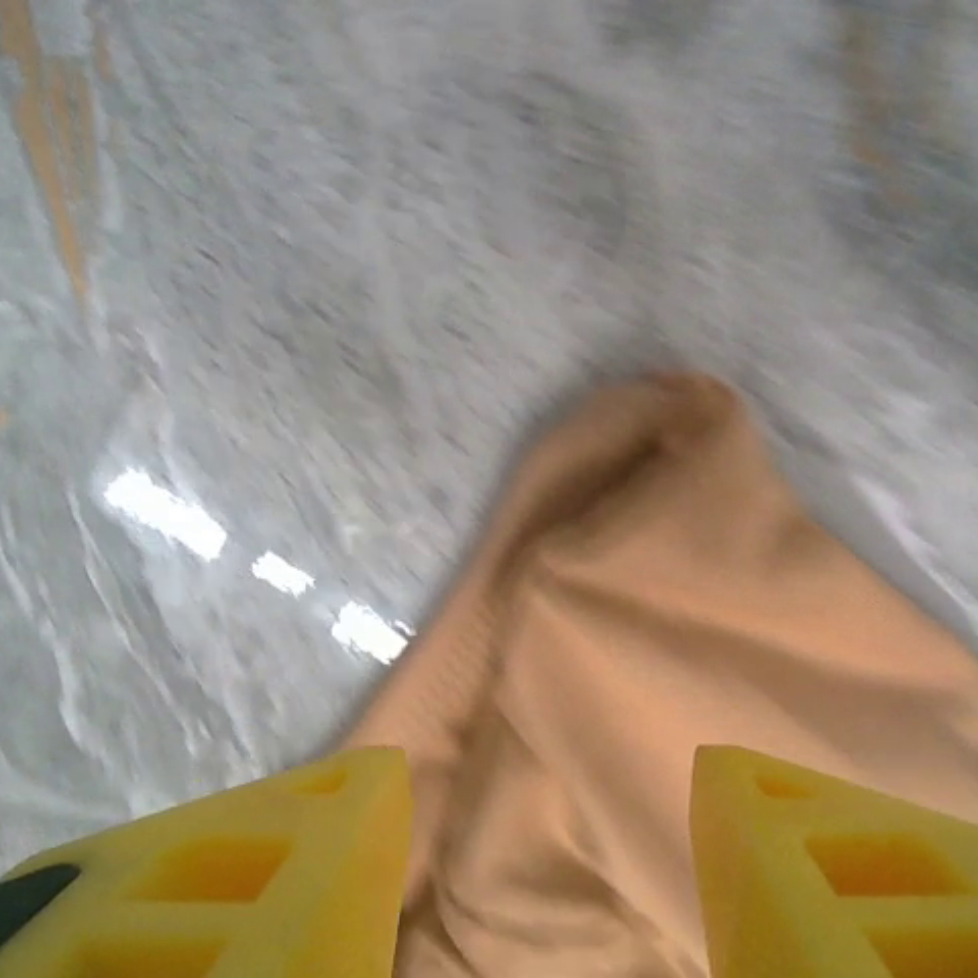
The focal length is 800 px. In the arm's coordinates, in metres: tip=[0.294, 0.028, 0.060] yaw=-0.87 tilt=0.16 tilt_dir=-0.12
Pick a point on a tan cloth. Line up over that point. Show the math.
Tan cloth: at (653, 606)
Going straight down, the gripper lands at: (518, 615)
Gap right in the image ≈ 0.023 m
Gap up in the image ≈ 0.001 m
Image right, in the arm's axes = (cos(yaw), sin(yaw)) = (cos(-0.87), sin(-0.87)) = (0.645, -0.764)
Image up, in the arm's axes = (-sin(yaw), cos(yaw)) = (0.764, 0.645)
Move = gap right × image right + gap up × image up = 0.023 × (0.645, -0.764) + 0.001 × (0.764, 0.645) = (0.016, -0.017) m
Goal = tip + move = (0.294, 0.028) + (0.016, -0.017) = (0.310, 0.011) m
Length of the move = √(0.016² + (-0.017)²) = 0.023 m
Lined up before moving (within 0.02 m)? 0.023 ≥ 0.02, so no
